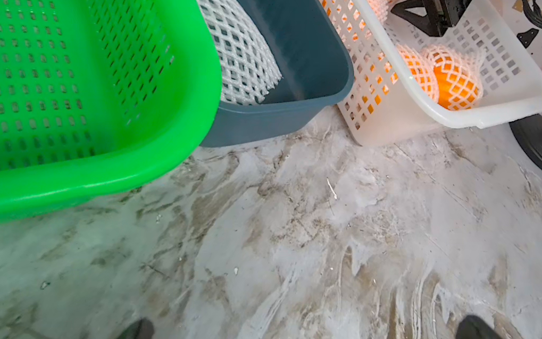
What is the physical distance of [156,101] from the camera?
0.200 metres

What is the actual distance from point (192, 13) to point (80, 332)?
16.0cm

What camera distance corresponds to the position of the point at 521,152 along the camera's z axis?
1.597ft

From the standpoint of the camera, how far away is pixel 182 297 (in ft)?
0.727

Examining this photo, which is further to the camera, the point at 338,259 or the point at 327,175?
the point at 327,175

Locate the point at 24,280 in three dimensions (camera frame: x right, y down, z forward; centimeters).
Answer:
(-12.1, 5.0, 19.5)

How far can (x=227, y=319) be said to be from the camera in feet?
0.742

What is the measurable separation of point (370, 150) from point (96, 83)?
0.784 feet

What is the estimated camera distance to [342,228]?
29.1 cm

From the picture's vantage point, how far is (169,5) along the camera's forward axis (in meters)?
0.185

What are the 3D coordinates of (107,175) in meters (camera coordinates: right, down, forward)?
(-0.058, 0.001, 0.136)

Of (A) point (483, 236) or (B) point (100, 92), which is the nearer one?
(B) point (100, 92)

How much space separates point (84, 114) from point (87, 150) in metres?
0.025

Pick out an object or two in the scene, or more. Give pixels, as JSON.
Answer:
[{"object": "empty foam net", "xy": [235, 46]}]

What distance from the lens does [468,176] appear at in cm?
40.2

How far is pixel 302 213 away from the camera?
0.921 ft

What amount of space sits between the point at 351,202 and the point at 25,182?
0.237 meters

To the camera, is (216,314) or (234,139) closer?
(216,314)
